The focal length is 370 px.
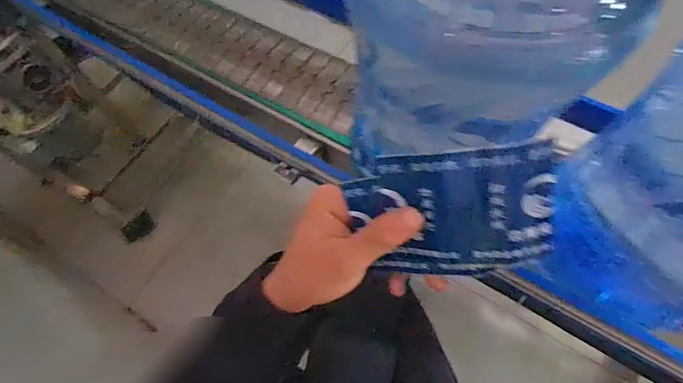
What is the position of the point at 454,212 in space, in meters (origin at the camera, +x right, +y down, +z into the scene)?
(0.066, 0.012, 0.215)

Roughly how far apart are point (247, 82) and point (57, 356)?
528 mm

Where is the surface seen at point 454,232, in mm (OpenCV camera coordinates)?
(67, 24, 220)

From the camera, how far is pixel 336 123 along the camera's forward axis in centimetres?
70.4

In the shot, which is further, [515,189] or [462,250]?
[462,250]

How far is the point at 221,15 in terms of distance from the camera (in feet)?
2.788

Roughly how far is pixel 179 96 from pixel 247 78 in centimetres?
15.9

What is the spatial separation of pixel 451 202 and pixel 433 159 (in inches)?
1.15

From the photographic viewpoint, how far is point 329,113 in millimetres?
697

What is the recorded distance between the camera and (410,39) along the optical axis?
33.9 centimetres

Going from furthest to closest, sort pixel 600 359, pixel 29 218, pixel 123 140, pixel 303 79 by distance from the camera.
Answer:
1. pixel 600 359
2. pixel 123 140
3. pixel 303 79
4. pixel 29 218

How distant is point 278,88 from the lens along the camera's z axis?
2.381 feet

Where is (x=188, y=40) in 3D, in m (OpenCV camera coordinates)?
(-0.327, -0.324, 0.793)

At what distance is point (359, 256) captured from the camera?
0.234 m

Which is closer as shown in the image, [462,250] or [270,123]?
[462,250]

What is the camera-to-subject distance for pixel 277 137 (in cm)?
78.1

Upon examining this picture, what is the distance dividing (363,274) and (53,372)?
0.471 meters

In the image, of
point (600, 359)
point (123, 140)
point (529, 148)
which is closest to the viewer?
point (529, 148)

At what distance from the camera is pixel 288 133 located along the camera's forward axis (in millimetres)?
776

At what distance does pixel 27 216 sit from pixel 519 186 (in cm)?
68.1

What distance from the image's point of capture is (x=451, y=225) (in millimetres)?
219

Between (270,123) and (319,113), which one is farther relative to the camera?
(270,123)

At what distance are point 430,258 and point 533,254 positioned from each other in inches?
2.35
